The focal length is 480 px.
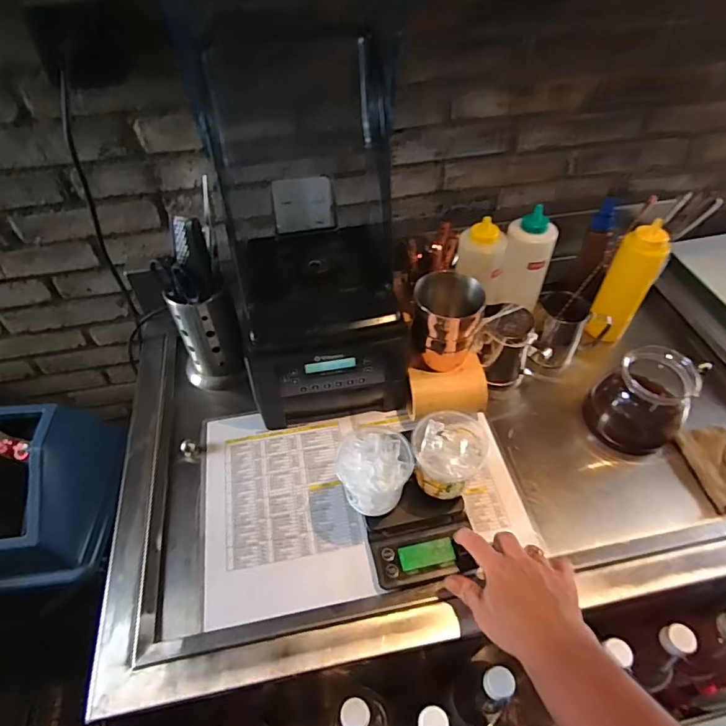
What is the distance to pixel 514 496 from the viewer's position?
632 millimetres

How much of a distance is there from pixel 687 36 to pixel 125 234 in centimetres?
94.6

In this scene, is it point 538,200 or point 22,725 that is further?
point 22,725

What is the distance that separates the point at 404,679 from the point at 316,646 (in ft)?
1.324

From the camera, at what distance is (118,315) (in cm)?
92.2

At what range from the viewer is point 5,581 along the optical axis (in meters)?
0.778

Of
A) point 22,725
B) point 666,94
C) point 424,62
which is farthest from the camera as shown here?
point 22,725

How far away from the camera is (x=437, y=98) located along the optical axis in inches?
28.93

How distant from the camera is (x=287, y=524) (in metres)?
0.610

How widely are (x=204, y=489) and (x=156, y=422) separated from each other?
0.142 meters

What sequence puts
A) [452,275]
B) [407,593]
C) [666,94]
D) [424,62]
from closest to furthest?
1. [407,593]
2. [452,275]
3. [424,62]
4. [666,94]

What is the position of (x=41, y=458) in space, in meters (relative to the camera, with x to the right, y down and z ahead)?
(-0.536, 0.159, 0.799)

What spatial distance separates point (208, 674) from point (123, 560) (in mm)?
174

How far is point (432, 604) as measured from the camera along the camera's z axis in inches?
21.52

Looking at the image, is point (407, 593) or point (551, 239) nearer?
point (407, 593)

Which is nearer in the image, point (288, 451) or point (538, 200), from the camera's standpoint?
point (288, 451)

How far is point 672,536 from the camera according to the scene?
60.3cm

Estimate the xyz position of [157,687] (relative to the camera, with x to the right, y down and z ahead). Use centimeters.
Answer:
(-21.3, 33.7, 49.8)

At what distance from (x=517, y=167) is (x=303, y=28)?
1.379ft

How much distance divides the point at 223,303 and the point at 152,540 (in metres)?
0.330

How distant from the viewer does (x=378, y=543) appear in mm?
582

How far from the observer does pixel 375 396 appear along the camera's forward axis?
70.1 cm

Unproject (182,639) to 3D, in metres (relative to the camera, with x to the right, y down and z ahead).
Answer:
(-0.198, 0.303, 0.525)
